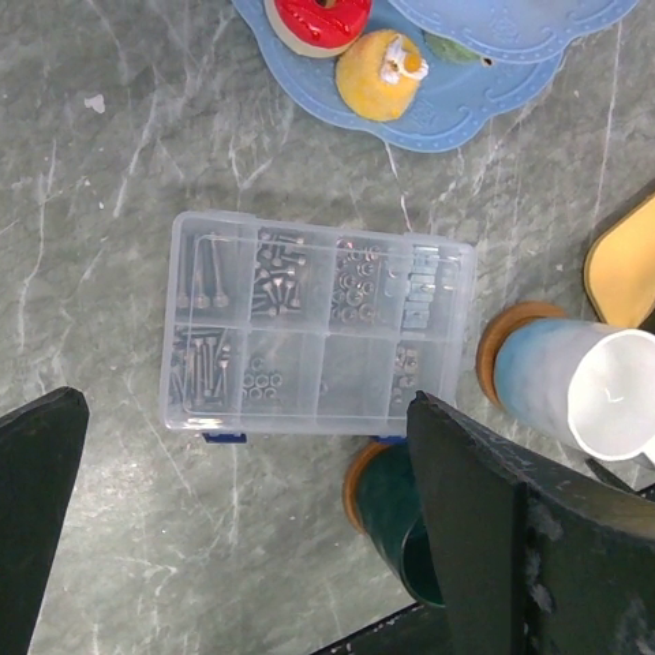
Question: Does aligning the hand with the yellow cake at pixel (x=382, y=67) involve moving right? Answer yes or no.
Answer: Yes

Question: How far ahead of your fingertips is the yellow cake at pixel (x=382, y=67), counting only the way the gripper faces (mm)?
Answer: Approximately 272 mm.

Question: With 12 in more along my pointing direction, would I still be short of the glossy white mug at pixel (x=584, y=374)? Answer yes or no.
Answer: No

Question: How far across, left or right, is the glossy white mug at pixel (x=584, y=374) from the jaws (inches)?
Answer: That's 8.4 in right.

